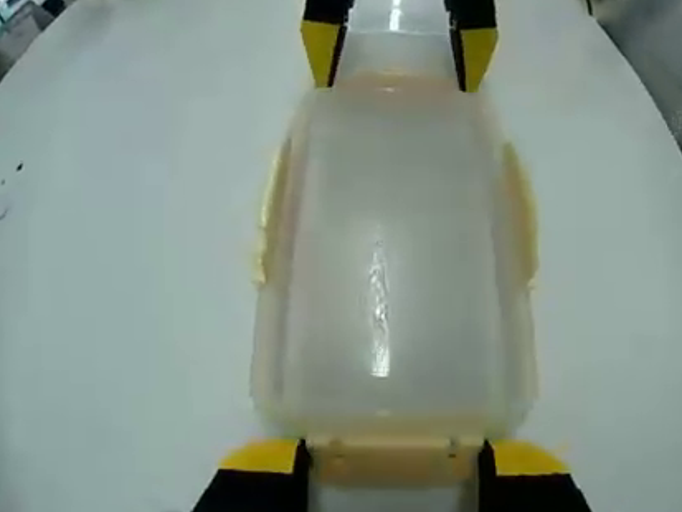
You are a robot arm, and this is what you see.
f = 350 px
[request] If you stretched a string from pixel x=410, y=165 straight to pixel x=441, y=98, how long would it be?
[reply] Approximately 58 millimetres.
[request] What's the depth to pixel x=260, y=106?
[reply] Approximately 200 millimetres.
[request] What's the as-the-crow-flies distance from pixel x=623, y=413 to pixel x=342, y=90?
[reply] Approximately 228 millimetres.
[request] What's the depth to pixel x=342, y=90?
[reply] Approximately 193 millimetres.
